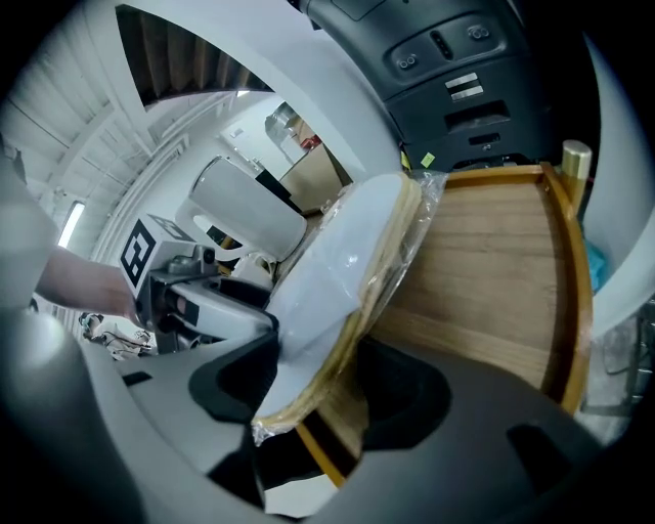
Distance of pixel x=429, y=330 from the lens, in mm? 90
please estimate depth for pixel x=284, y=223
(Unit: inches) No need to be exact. 13
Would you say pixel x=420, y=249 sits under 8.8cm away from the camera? no
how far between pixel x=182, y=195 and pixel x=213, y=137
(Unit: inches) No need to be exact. 51
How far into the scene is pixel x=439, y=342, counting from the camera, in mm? 81
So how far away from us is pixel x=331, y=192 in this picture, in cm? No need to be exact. 69
